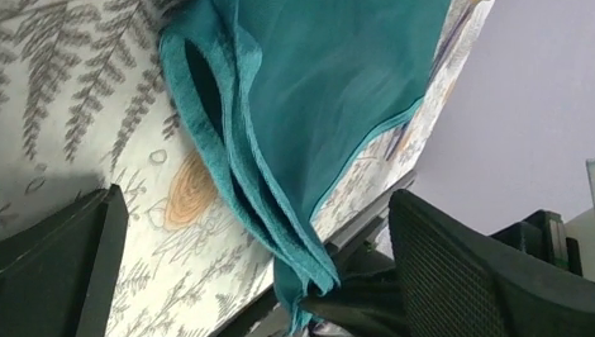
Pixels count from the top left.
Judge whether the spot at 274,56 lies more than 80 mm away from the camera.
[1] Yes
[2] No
[1]

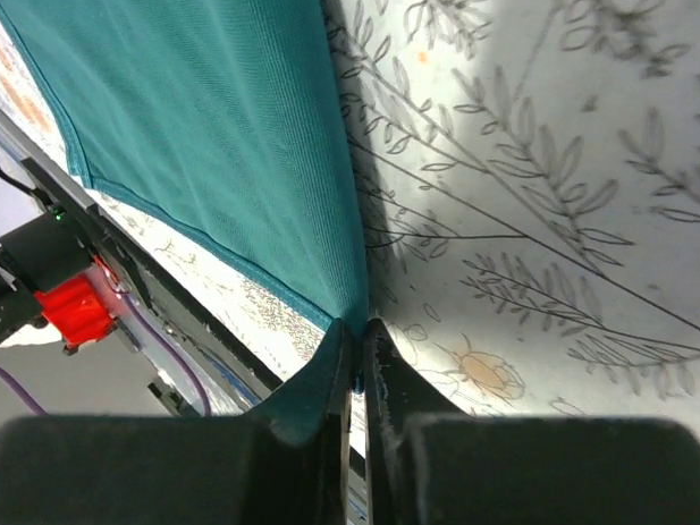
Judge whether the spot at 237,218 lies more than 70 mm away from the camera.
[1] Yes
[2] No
[1]

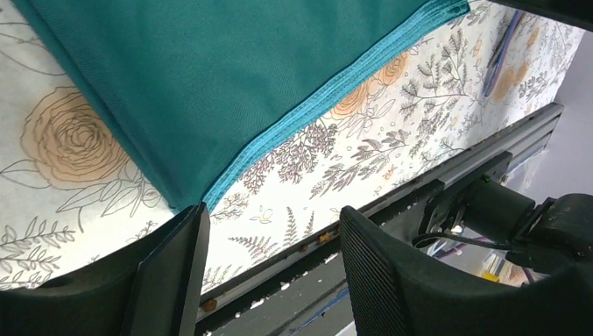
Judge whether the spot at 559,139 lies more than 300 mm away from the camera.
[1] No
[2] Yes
[2]

